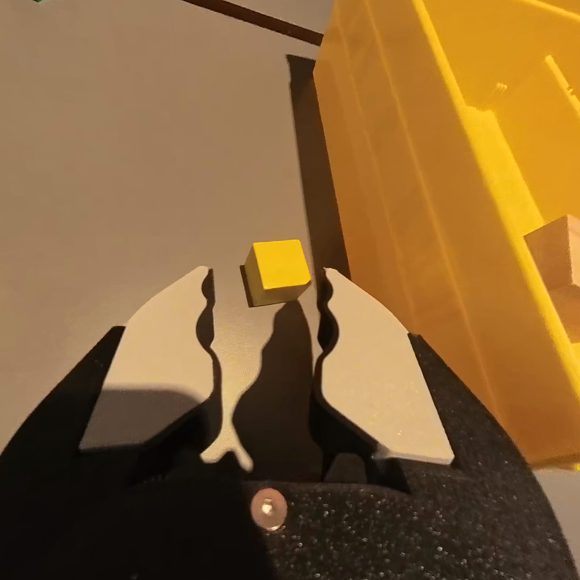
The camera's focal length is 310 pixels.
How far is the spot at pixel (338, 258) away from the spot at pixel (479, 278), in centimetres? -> 10.2 cm.
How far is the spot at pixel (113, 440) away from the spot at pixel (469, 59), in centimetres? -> 34.6 cm.
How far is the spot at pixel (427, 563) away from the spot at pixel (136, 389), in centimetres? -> 6.1 cm.
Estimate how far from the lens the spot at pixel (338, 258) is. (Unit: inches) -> 7.7 in.
